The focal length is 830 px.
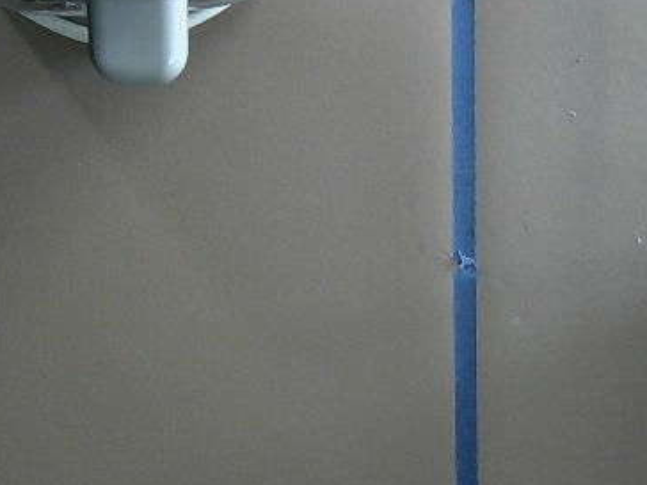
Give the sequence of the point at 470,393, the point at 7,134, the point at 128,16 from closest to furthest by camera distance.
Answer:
the point at 128,16 < the point at 7,134 < the point at 470,393

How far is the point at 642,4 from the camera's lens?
1.169 feet

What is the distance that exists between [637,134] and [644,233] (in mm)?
44

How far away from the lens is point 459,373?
1.250 ft

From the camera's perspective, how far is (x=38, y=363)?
1.232 feet

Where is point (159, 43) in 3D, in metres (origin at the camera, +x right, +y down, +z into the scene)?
(-0.045, -0.054, 0.223)

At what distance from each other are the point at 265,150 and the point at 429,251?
0.281ft

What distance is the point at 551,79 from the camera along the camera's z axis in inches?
14.20

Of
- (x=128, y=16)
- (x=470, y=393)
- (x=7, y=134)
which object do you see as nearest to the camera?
(x=128, y=16)

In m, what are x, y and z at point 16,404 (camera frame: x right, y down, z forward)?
(-0.141, 0.074, 0.378)

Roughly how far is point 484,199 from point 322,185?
72 millimetres

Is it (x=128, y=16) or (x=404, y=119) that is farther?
(x=404, y=119)

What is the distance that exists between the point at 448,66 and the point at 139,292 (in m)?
0.170

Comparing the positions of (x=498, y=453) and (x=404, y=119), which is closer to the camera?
(x=404, y=119)

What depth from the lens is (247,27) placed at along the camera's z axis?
0.354 metres

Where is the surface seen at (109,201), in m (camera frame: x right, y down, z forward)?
(-0.095, -0.018, 0.365)

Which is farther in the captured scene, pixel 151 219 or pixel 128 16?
pixel 151 219

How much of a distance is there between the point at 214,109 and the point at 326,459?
16.8 centimetres

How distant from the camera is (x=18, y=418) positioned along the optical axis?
0.379 metres

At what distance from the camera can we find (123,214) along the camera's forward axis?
36.6 cm

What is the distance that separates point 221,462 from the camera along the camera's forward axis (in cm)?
38.5

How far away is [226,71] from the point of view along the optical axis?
35.7cm

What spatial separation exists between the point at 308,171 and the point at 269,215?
2.6 centimetres
